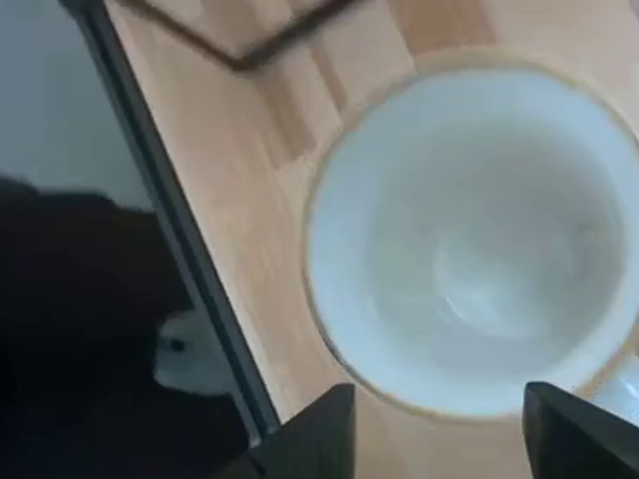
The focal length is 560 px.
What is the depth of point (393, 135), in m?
0.15
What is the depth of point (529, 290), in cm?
25.2
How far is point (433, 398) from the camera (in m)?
0.15
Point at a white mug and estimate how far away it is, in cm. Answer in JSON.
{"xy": [486, 233], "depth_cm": 25.6}
